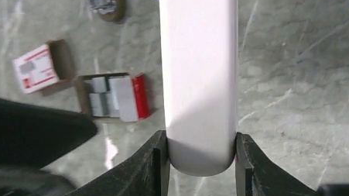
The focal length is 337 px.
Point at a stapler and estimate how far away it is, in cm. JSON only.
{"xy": [197, 31], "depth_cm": 12.2}
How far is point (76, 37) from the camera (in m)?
0.301
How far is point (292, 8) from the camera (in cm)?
19.2
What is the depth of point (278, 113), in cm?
21.1
